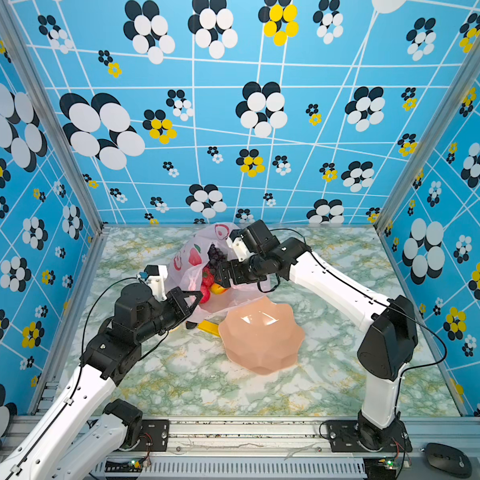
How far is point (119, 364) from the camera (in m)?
0.507
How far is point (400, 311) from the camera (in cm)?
48.3
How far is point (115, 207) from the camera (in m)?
1.205
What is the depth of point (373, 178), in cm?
109.2
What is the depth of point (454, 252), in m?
0.878
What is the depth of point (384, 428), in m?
0.624
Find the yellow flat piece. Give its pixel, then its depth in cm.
(209, 327), 93.7 cm
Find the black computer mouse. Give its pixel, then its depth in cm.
(436, 452), 71.2 cm
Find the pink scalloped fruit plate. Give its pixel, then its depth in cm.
(264, 336), 92.7 cm
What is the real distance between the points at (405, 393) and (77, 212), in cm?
123.0
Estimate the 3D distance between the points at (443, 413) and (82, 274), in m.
1.234
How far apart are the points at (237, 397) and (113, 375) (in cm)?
43.5
